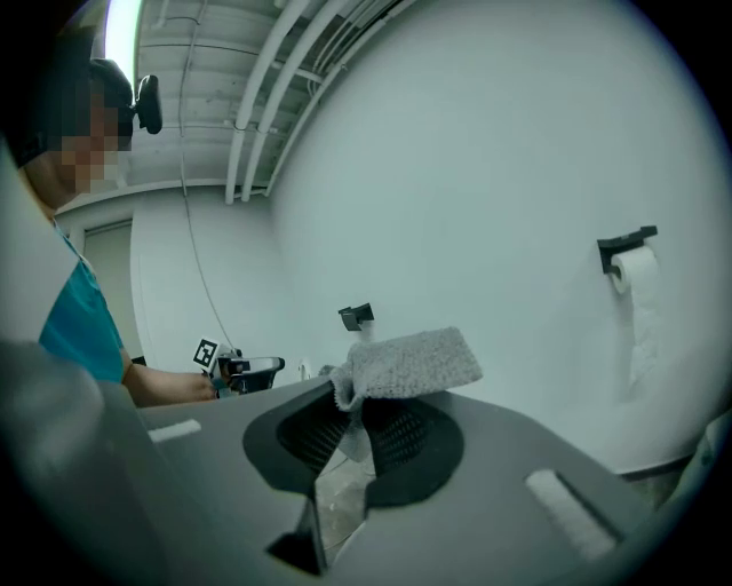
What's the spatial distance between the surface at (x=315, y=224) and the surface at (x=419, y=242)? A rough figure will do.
80 cm

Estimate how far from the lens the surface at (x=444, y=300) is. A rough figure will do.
64 cm

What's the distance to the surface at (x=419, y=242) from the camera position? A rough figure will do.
67 cm

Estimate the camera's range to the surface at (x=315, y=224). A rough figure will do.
117 cm

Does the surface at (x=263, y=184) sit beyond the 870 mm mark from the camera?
Yep

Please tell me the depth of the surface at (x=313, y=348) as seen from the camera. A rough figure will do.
158 cm

